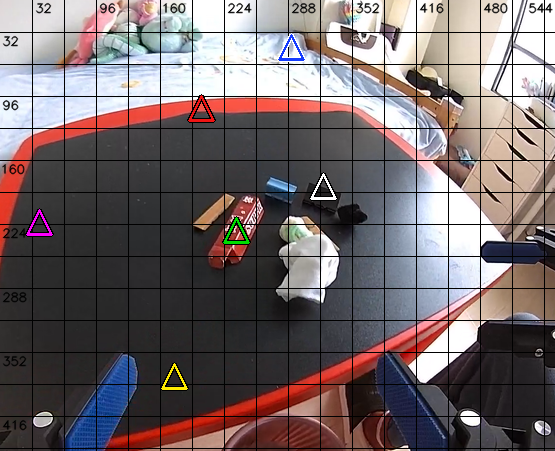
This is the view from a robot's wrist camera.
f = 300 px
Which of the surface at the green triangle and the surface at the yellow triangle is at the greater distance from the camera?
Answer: the surface at the green triangle
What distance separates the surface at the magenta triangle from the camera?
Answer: 9.8 inches
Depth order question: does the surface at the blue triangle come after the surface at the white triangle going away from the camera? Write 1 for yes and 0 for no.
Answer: 1
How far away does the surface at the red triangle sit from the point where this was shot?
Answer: 19.6 inches
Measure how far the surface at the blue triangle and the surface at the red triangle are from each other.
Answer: 47.4 inches
